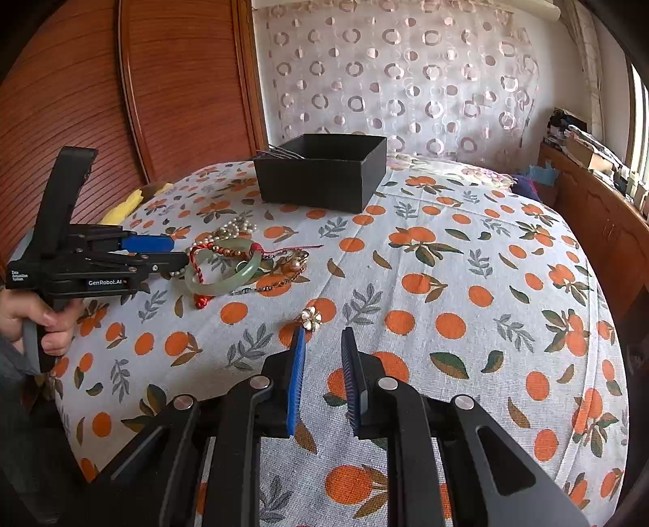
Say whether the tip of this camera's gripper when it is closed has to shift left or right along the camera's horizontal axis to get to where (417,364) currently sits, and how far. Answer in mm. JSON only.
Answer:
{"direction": "right", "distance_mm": 53}

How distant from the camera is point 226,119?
3.413 feet

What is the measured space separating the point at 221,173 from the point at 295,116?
199.3 centimetres

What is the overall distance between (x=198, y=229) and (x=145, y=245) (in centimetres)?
7.1

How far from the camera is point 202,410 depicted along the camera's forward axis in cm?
6.7

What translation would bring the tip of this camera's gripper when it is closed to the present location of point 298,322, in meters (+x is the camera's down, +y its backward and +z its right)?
(-0.005, -0.030, -0.017)

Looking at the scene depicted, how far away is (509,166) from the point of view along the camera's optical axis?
151.1 centimetres

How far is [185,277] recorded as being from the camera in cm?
19.0

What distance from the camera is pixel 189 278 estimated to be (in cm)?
18.9

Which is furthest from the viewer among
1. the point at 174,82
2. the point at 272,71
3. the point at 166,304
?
the point at 272,71

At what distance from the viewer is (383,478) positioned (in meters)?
0.085

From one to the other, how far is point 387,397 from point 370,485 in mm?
60

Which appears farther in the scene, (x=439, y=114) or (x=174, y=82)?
(x=439, y=114)

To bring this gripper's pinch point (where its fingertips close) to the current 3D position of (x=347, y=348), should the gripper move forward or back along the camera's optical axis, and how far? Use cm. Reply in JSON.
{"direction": "back", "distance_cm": 2.7}

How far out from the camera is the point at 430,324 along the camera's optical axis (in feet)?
0.483

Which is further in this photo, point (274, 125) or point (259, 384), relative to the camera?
point (274, 125)

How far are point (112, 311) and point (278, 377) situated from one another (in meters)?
0.209

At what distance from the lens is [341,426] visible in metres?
0.108

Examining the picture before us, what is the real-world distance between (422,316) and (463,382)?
0.172 feet

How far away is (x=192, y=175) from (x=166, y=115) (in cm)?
62.8

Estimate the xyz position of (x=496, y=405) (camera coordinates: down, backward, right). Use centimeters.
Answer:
(7.4, -10.0, 9.7)

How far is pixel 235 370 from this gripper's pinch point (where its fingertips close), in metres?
0.058

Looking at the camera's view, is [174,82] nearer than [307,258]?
No

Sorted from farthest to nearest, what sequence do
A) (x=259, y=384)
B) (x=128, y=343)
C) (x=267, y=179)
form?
(x=267, y=179)
(x=128, y=343)
(x=259, y=384)

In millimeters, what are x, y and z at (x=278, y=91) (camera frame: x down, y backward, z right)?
(-1668, -1821, -407)

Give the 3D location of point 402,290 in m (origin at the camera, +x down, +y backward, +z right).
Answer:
(0.012, -0.171, 0.057)

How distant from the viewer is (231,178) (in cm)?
38.6
